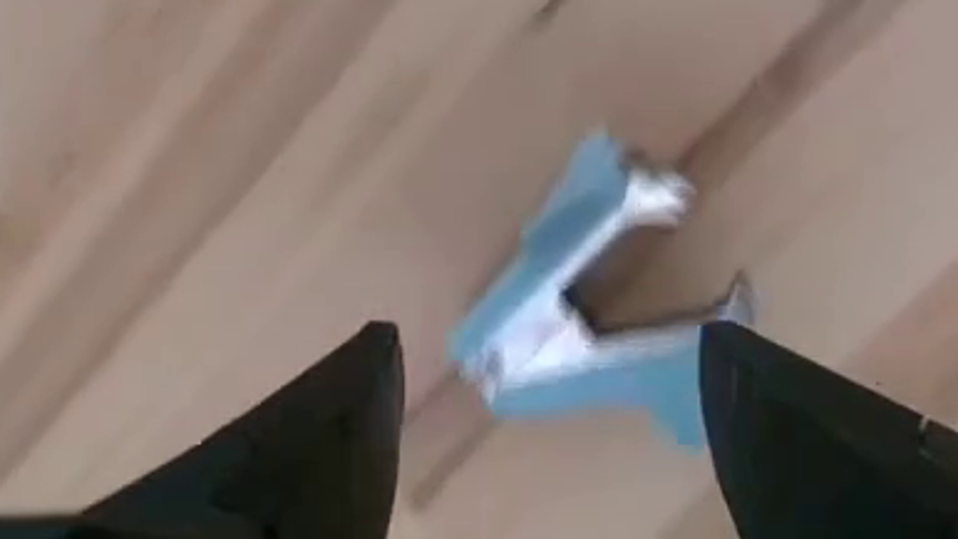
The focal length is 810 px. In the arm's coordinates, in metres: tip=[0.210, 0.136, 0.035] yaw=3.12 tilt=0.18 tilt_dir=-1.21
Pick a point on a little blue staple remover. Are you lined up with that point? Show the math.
Little blue staple remover: pixel (547, 368)
Where the gripper would land: (555, 286)
Offset right in the image ≈ -0.002 m
Offset up in the image ≈ -0.017 m
Image right, in the arm's axes = (cos(yaw), sin(yaw)) = (cos(3.12), sin(3.12)) = (-1.000, 0.022)
Image up, in the arm's axes = (-sin(yaw), cos(yaw)) = (-0.022, -1.000)
Move = offset right × image right + offset up × image up = -0.002 × (-1.000, 0.022) + (-0.017) × (-0.022, -1.000) = (0.002, 0.017) m
Goal = tip + move = (0.210, 0.136) + (0.002, 0.017) = (0.212, 0.153) m
Length of the move = √(0.002² + 0.017²) = 0.017 m
Lined up (within 0.02 m)? 0.017 < 0.02, so yes
